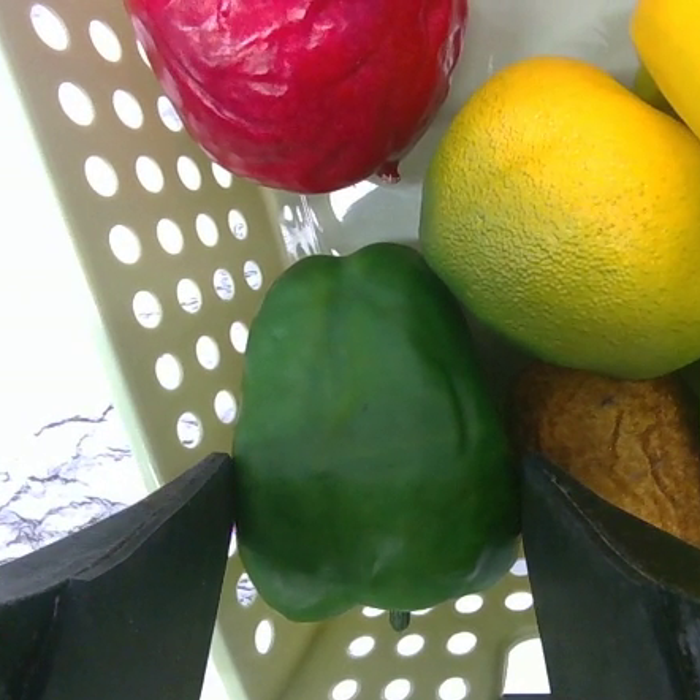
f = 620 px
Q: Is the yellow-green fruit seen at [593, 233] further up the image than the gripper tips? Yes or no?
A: Yes
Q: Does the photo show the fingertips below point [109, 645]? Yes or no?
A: No
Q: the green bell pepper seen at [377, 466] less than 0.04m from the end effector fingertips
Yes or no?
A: Yes
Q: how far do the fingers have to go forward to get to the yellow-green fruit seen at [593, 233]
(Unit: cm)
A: About 0.8cm
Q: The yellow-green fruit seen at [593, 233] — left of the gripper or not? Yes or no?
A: No
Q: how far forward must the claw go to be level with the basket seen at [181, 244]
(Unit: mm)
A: About 43mm
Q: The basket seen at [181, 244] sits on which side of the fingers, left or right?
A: Left
